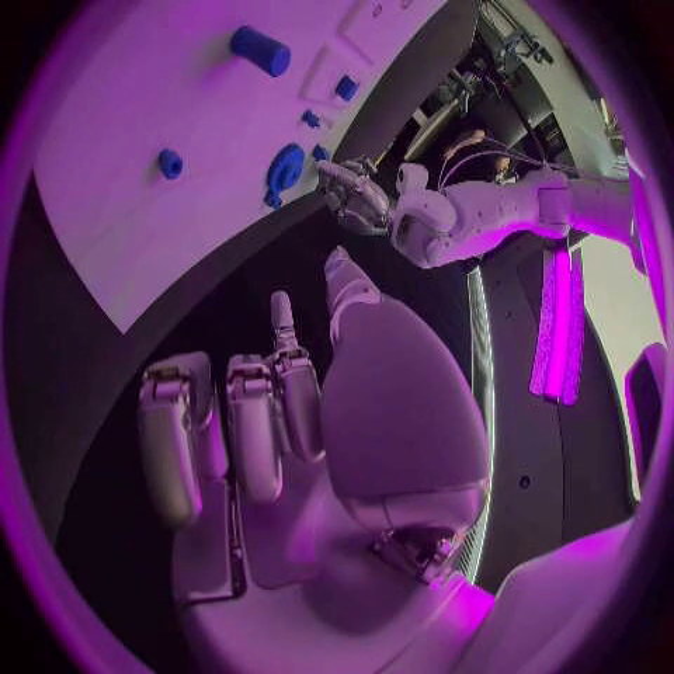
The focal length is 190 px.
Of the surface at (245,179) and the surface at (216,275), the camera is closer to the surface at (245,179).
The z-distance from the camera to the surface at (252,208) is 8.8 in.
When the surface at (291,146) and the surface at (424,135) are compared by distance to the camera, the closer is the surface at (291,146).
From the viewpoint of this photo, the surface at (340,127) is 9.3 in away.
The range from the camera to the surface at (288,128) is 6.3 in.
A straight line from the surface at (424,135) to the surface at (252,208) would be 63.1 in long.
